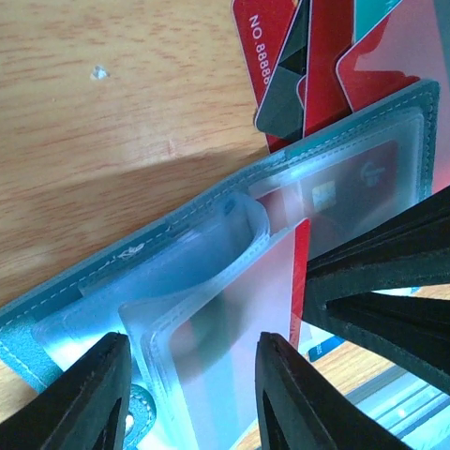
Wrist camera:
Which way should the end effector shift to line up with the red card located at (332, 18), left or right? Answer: Confirmed: right.
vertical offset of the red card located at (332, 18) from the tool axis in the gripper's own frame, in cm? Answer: Should be 7.9 centimetres up.
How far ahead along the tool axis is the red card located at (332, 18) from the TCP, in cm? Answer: It's 4.5 centimetres.
